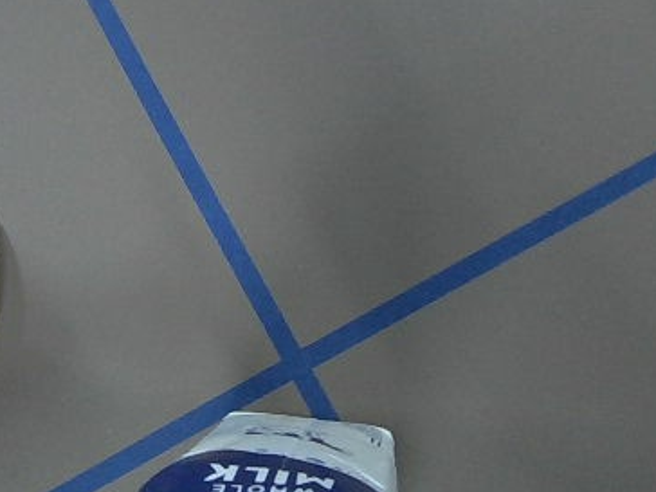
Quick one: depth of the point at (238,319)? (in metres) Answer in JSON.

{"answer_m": 0.378}

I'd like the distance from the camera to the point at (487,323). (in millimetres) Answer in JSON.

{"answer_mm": 371}

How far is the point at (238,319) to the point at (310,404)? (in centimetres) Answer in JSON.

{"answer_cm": 4.9}

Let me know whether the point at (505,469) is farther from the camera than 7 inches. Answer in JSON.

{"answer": true}

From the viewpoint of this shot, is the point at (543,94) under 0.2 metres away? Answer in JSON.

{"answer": false}

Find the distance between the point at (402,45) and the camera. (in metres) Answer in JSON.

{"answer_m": 0.381}

